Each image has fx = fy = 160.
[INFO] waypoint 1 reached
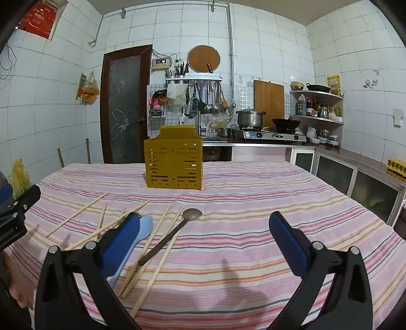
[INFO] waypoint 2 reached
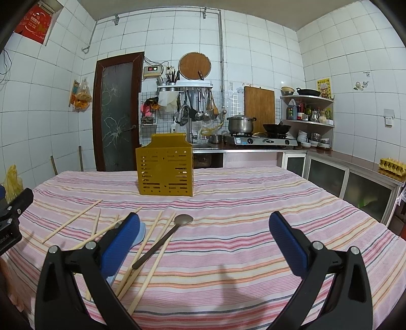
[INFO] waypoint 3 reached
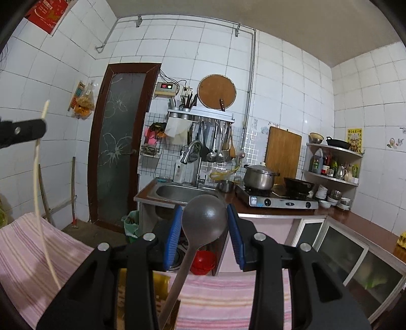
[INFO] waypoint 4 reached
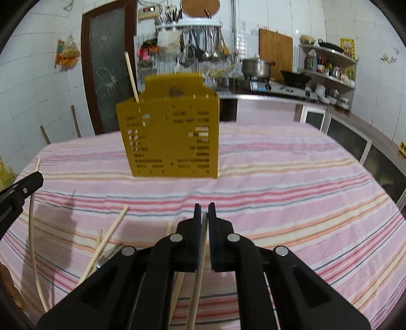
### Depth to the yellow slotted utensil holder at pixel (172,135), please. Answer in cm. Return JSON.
{"answer_cm": 21.8}

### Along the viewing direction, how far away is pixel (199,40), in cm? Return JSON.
{"answer_cm": 104.5}

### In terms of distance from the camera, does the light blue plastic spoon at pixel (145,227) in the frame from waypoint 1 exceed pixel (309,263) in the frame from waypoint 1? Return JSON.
{"answer": true}

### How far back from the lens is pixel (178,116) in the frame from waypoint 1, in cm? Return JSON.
{"answer_cm": 161.6}

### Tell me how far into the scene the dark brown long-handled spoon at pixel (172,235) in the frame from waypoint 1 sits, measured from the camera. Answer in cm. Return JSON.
{"answer_cm": 22.8}

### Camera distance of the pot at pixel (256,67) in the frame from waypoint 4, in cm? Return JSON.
{"answer_cm": 96.5}

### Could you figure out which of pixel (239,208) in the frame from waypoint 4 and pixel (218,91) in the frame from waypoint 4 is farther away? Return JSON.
{"answer": "pixel (218,91) in the frame from waypoint 4"}

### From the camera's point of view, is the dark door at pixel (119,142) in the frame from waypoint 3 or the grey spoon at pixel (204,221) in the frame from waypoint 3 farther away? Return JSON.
{"answer": "dark door"}

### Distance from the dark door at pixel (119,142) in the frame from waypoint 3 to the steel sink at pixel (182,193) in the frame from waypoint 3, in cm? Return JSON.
{"answer_cm": 84.6}

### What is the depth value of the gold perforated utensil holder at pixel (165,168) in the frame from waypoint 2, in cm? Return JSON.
{"answer_cm": 39.5}

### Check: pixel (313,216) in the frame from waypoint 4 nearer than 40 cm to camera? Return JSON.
{"answer": true}

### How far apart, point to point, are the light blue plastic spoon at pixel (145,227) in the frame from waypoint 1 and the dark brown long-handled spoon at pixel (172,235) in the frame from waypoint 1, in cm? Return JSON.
{"answer_cm": 4.9}

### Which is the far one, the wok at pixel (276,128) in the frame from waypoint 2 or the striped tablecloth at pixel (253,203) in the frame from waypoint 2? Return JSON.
{"answer": "wok"}

